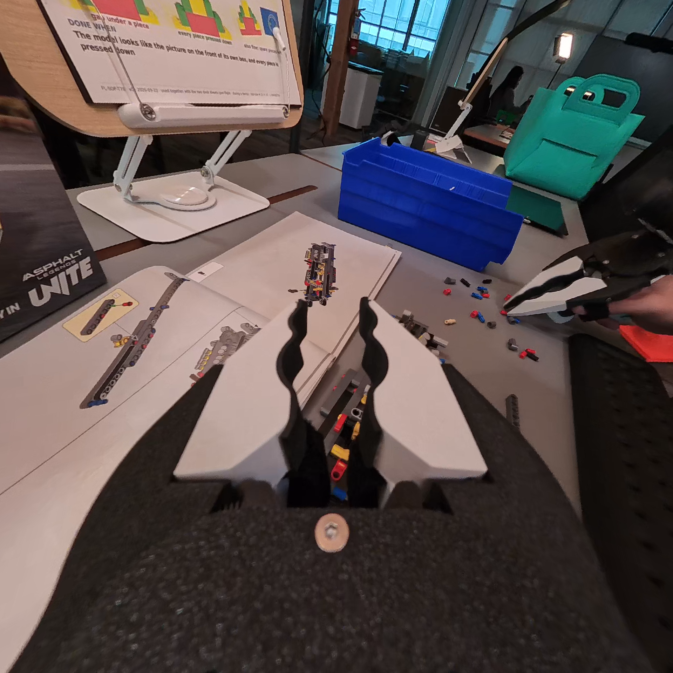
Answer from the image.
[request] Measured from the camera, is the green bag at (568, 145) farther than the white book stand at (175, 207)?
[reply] Yep
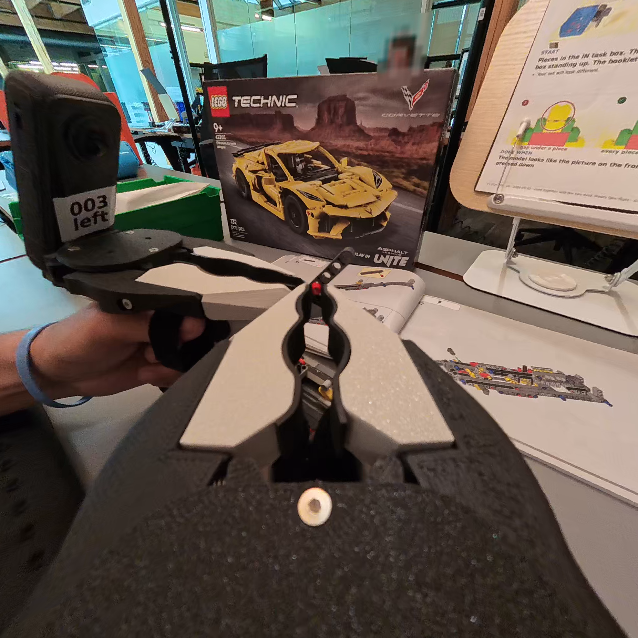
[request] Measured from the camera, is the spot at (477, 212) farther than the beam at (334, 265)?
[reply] Yep
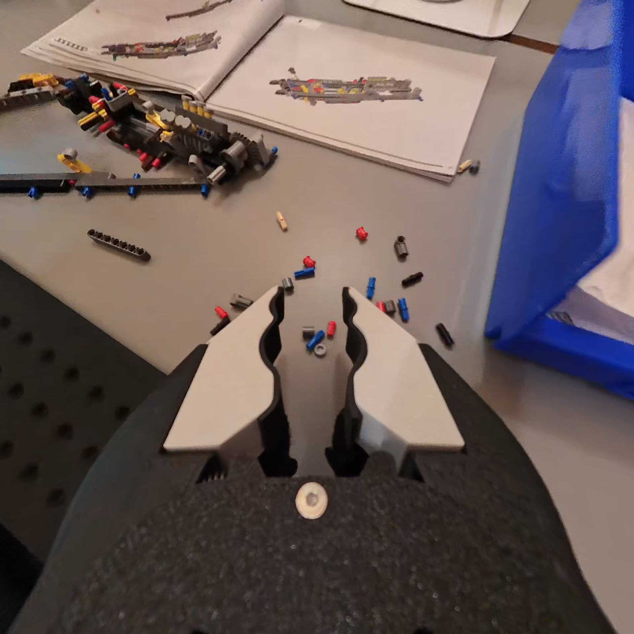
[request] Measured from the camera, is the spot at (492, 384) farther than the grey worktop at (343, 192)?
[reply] Nope
